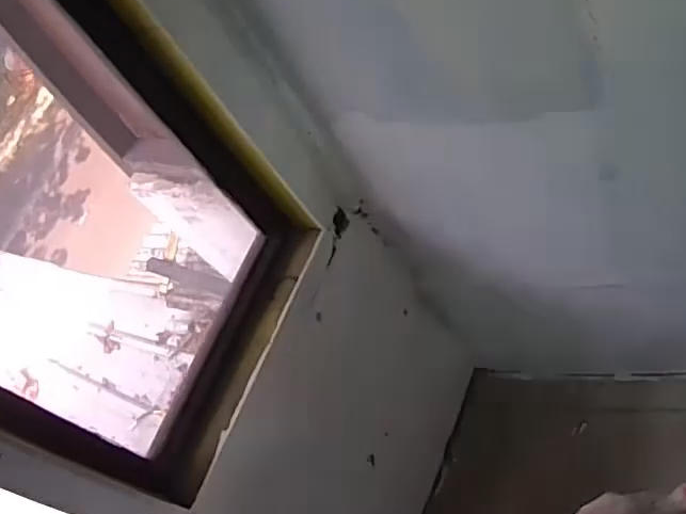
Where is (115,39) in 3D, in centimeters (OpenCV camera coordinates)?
(-27.7, -25.8, 72.9)

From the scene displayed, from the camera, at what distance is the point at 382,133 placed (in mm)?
967

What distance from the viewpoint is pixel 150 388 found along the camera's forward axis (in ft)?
8.890

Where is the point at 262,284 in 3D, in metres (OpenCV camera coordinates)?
(-0.130, 0.045, 1.064)

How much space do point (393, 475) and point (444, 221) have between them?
61.2 centimetres

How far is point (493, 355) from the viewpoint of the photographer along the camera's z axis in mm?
1580

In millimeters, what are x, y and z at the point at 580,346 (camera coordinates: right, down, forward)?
(574, 230, 1520)

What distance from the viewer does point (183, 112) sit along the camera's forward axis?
2.717 ft

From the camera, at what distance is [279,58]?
865mm

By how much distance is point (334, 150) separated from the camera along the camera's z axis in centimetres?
102.9

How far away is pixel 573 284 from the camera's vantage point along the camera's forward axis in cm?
133.4

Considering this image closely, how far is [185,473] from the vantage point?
0.918 meters

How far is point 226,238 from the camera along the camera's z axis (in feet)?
4.829
